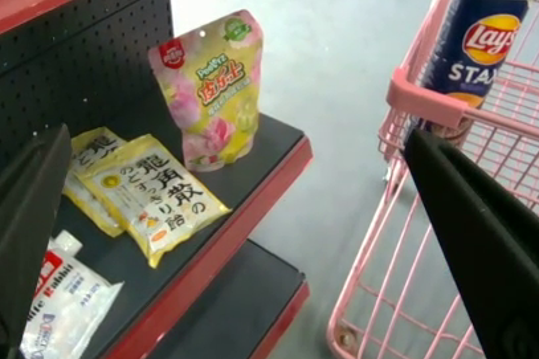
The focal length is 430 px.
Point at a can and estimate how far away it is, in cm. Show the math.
Position in the image: (488, 9)
Endpoints: (446, 20), (510, 47)
Span in pixels = √((510 − 446)² + (47 − 20)²) = 69 px
Actual span ≈ 6.5 cm
Distance = focal length × actual span / span in pixels = 430 × 6.5 / 69 = 40.5 cm
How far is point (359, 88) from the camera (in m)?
1.654
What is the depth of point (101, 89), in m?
0.730
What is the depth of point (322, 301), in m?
1.038
